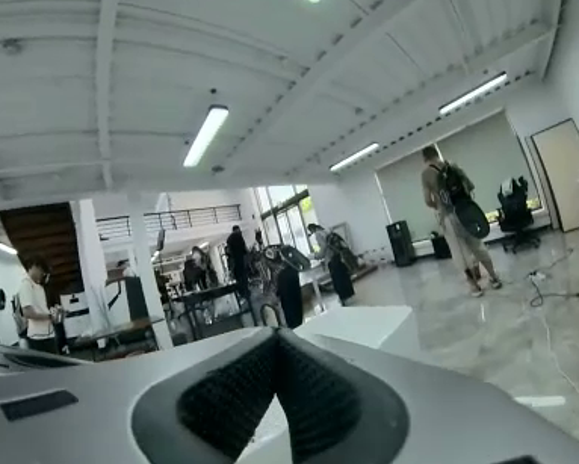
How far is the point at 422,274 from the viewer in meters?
3.598

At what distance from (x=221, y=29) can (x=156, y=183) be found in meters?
2.582

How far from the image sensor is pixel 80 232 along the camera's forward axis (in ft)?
9.356

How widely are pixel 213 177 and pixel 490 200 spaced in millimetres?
4879

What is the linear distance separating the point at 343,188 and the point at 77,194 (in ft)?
16.099

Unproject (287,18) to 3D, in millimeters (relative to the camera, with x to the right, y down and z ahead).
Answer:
(7, -1669, 1368)

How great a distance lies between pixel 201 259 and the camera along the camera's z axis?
12.039 ft

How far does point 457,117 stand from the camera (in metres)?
3.387

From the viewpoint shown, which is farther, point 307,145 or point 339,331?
point 307,145

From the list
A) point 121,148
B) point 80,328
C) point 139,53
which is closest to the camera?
point 139,53

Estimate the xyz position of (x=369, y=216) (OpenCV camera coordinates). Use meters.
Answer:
(1.726, -0.313, 4.777)

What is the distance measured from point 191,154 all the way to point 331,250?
2.475 meters

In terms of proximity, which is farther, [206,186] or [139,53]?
[206,186]

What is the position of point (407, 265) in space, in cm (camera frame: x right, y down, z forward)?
(246.1, 71.5, 450.6)

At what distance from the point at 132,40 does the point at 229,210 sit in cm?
310.6

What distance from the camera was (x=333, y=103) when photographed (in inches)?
105.49

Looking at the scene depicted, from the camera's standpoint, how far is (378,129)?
333.0 centimetres

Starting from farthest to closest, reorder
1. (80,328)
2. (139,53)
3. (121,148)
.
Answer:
(80,328), (121,148), (139,53)

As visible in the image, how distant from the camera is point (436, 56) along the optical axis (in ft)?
6.636

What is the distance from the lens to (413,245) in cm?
449.5

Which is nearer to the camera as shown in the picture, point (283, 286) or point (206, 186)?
point (283, 286)

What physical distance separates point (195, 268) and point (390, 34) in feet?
13.444

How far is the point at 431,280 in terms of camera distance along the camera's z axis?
3.169 metres
